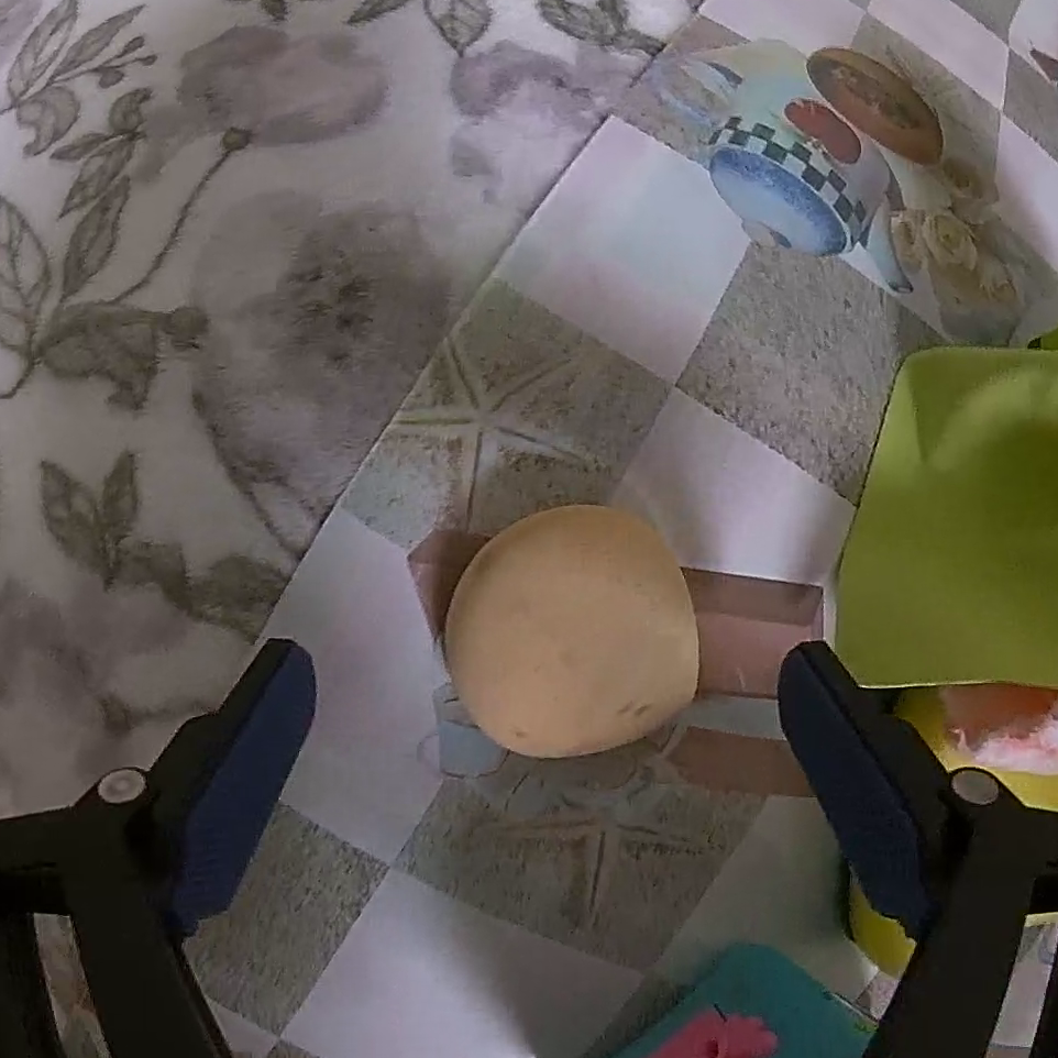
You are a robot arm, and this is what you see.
distant one of the checkered tablecloth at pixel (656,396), the tan bun - the checkered tablecloth
the tan bun grip opening - 5.0 centimeters
point-to-point distance the checkered tablecloth–the tan bun at pixel (575,632) - 5.8 centimeters
